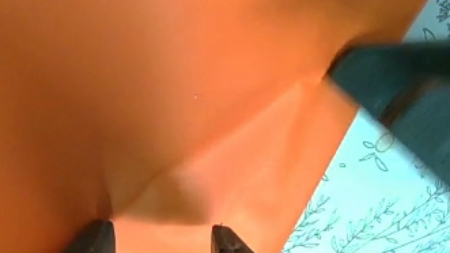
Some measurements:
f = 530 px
Projected onto the approach axis, the distance from the fingertips to the paper at (108,15) comes to 24mm.
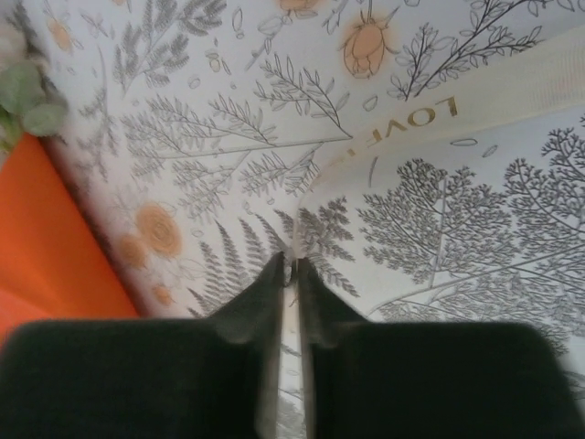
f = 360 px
Projected onto the approach axis, the distance from the fingertips to the leaf at (23,91) comes to 122mm.
